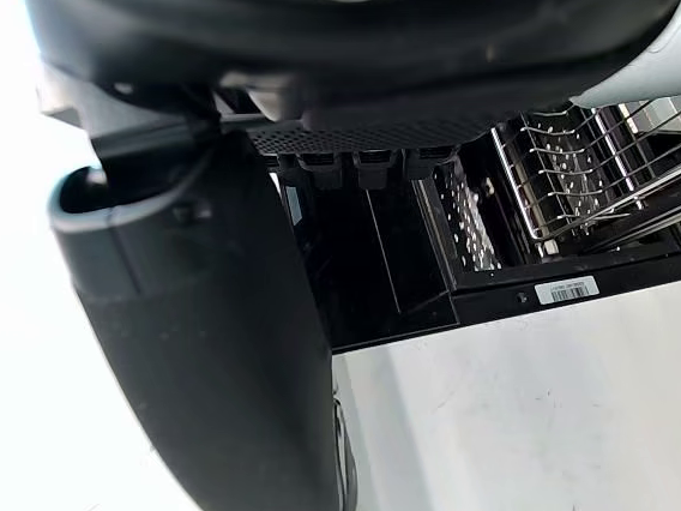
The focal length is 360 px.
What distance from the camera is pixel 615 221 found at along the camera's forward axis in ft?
0.957

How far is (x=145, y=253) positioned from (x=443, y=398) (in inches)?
7.91

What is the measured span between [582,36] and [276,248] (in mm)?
49

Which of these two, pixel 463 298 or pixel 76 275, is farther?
pixel 463 298

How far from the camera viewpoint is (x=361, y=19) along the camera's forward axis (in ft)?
0.132

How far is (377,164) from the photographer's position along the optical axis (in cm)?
12.4

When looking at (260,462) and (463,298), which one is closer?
(260,462)

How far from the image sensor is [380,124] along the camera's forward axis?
0.064 metres

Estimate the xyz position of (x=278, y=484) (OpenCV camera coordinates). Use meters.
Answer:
(-0.011, 0.041, 0.065)

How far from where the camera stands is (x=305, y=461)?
0.216ft

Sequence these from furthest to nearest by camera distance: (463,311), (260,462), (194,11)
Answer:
(463,311), (260,462), (194,11)

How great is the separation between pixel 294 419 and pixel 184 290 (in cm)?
3.1

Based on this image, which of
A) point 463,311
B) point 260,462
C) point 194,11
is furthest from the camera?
point 463,311

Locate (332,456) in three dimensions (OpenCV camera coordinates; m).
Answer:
(-0.002, 0.042, 0.075)

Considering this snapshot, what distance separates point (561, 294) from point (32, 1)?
301mm

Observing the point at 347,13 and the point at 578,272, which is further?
the point at 578,272

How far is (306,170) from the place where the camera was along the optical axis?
0.417 feet

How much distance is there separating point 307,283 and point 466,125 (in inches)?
1.70

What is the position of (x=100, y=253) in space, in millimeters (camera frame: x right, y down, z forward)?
(-28, 0, 42)

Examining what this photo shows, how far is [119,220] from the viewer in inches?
1.62

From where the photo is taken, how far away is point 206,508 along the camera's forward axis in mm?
66

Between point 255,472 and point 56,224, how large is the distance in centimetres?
4.9

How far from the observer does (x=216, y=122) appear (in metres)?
0.050
